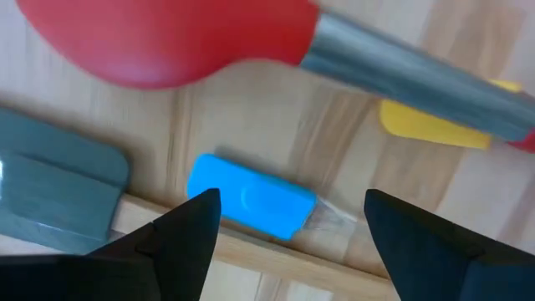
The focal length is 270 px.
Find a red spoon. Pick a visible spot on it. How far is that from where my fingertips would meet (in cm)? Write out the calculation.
Where the fingertips would meet: pixel (295, 200), depth ≈ 11.0 cm
Red spoon: pixel (147, 43), depth ≈ 7.8 cm
Forward = object depth - fingertip depth = 7.8 - 11.0 = -3.2 cm
Right of the fingertips ≈ -4.6 cm
Down from the fingertips ≈ -5.1 cm
Distance = sqrt(forward^2 + right^2 + down^2) = sqrt((-3.2)^2 + (-4.6)^2 + (-5.1)^2) = 7.6 cm
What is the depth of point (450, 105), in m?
0.10
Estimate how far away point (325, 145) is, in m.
0.13
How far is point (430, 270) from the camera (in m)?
0.07
